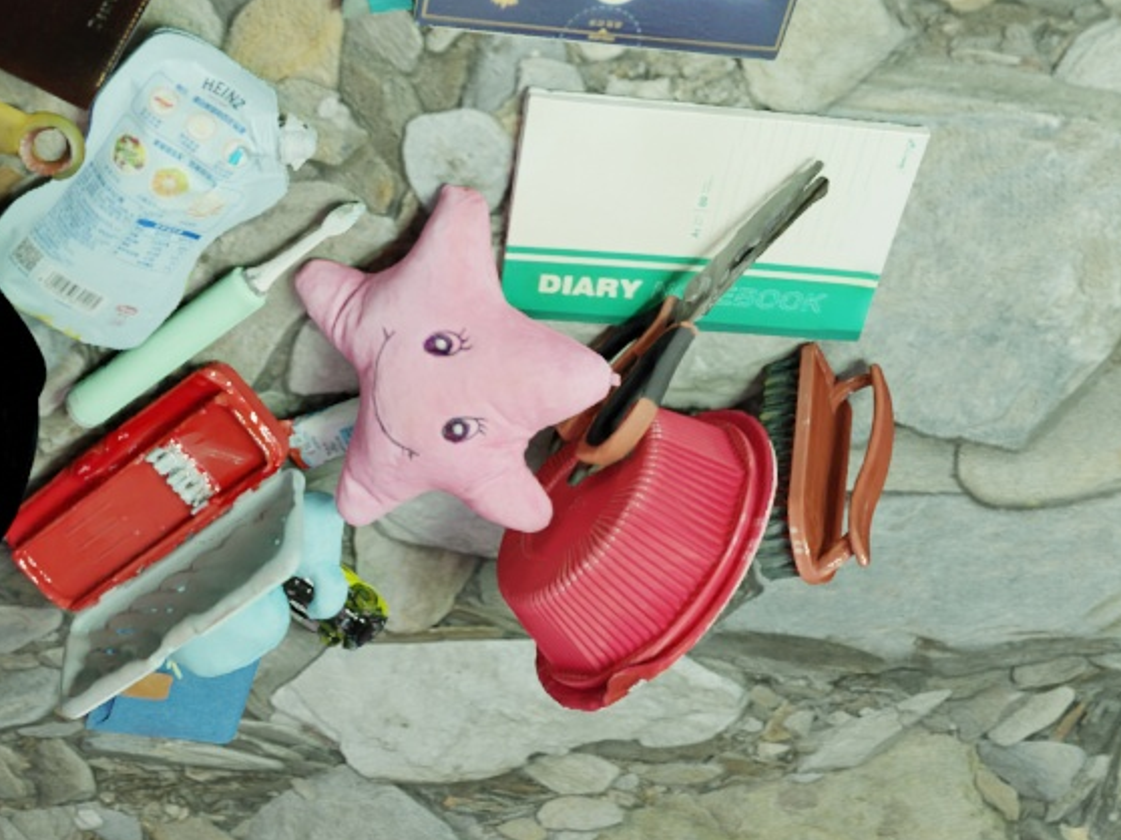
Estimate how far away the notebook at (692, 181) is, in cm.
99.1
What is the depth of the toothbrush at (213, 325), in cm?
102.3
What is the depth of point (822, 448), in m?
0.987
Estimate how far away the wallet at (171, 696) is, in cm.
121.8
